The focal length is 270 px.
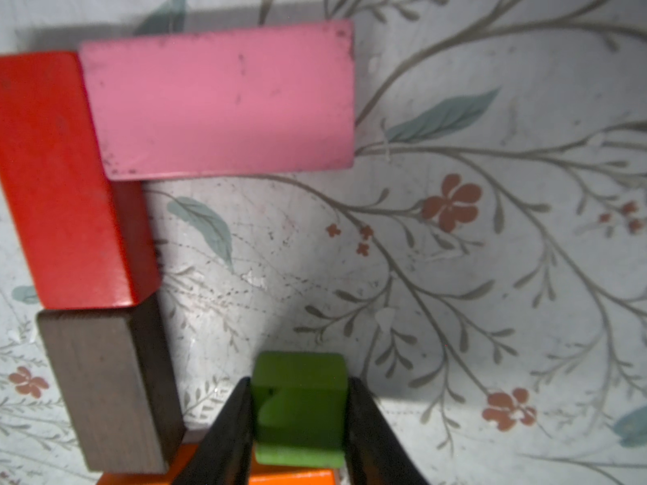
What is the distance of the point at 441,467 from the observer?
114 mm

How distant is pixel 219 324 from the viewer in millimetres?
93

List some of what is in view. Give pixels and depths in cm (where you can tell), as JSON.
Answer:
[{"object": "orange block", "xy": [288, 478]}, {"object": "green cube", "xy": [299, 405], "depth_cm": 8.2}]

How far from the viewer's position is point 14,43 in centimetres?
6.7

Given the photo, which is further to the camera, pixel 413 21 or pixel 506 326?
pixel 506 326

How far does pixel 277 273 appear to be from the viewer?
0.088 m

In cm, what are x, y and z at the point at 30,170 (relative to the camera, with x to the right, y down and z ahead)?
(-7.4, -1.7, 6.3)

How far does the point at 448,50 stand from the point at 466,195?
36mm

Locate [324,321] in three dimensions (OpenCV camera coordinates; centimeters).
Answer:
(0.0, 2.5, 9.3)

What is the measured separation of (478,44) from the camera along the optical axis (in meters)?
0.072

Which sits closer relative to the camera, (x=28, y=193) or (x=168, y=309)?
(x=28, y=193)

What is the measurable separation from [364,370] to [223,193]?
75 millimetres

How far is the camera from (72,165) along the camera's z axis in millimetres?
63

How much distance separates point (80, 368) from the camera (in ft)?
0.261

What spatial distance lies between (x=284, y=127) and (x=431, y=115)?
0.136ft

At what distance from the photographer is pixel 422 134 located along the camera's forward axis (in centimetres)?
7.7

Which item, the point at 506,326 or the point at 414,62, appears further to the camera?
the point at 506,326
